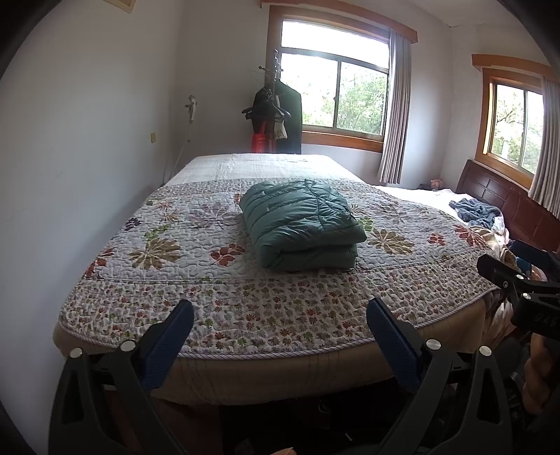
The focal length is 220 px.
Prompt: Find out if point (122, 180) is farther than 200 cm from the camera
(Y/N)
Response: N

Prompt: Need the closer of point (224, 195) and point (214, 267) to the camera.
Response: point (214, 267)

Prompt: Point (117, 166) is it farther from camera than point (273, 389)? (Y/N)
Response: Y

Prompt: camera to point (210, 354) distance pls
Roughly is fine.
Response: 26 cm

